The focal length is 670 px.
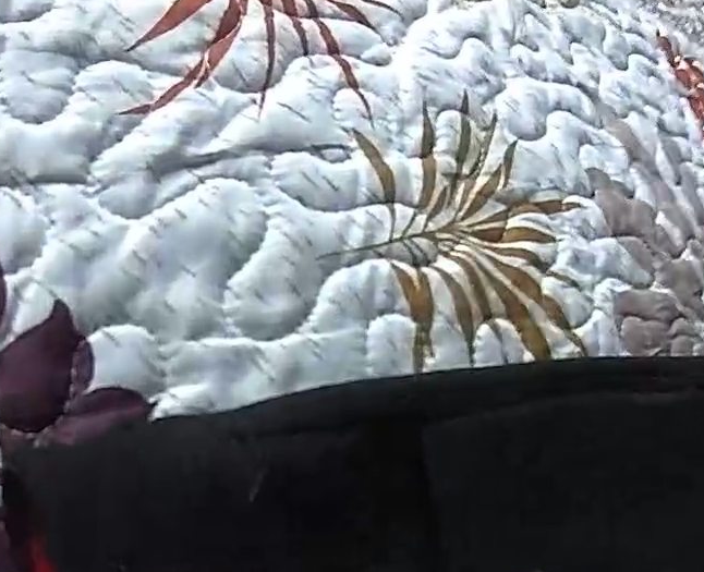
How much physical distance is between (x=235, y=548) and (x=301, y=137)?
0.103 m

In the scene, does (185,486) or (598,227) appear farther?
(598,227)

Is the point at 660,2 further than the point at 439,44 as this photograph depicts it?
Yes

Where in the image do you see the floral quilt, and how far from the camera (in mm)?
(47, 74), 137 mm

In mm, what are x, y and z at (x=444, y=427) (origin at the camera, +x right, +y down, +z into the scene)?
(22, 33, 155)

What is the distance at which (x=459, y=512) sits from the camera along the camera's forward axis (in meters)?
0.150

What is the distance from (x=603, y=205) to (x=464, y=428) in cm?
12.3

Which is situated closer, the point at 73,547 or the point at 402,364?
the point at 73,547

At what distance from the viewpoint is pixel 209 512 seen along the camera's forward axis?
0.382ft

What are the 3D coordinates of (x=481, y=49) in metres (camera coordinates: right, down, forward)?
(0.048, -0.087, 0.233)

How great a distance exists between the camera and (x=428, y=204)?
0.187 meters

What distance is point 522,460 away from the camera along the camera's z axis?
0.544ft

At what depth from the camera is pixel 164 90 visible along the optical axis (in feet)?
0.502

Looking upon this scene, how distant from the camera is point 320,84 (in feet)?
0.598

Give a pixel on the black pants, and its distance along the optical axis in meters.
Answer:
(486, 569), 0.149 meters

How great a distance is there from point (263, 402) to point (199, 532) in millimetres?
30

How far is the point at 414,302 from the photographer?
0.173 metres

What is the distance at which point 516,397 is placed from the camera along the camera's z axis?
0.171 meters

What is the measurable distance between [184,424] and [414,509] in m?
0.057
